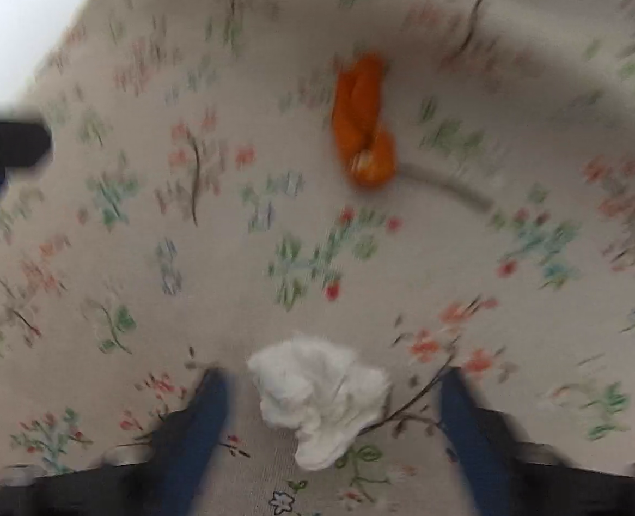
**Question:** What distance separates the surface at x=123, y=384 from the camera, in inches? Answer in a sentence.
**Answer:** The surface at x=123, y=384 has a depth from the camera of 5.2 inches.

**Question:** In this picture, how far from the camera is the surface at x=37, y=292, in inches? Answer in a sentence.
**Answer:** The depth of the surface at x=37, y=292 is 6.4 inches.

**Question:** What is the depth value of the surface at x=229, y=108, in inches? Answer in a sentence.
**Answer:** From the lens, the surface at x=229, y=108 is about 6.8 inches away.

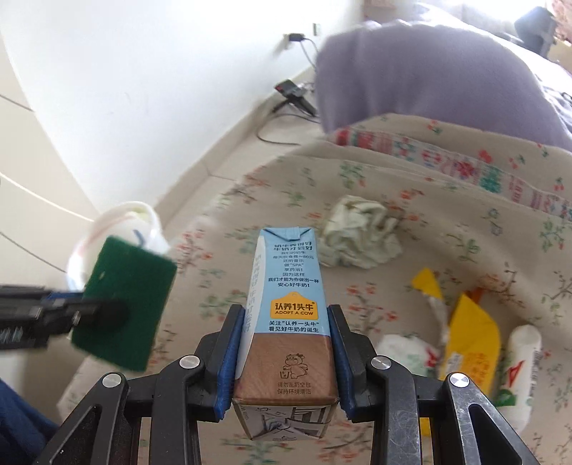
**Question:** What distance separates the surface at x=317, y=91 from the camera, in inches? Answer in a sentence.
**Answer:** The surface at x=317, y=91 has a depth from the camera of 9.5 inches.

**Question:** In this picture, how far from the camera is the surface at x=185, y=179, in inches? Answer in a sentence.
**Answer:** The depth of the surface at x=185, y=179 is 29.1 inches.

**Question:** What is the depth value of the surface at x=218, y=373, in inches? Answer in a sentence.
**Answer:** From the lens, the surface at x=218, y=373 is about 2.5 inches away.

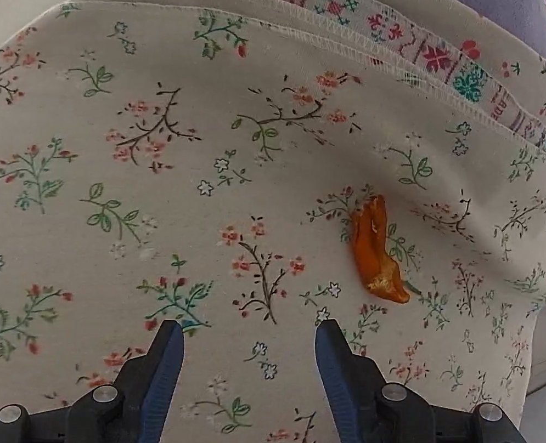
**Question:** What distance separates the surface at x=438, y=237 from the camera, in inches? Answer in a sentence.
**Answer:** The surface at x=438, y=237 has a depth from the camera of 9.9 inches.

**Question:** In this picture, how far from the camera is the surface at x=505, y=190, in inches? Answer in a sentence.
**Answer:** The depth of the surface at x=505, y=190 is 7.9 inches.

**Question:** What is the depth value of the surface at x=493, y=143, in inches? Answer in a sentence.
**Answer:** From the lens, the surface at x=493, y=143 is about 6.8 inches away.

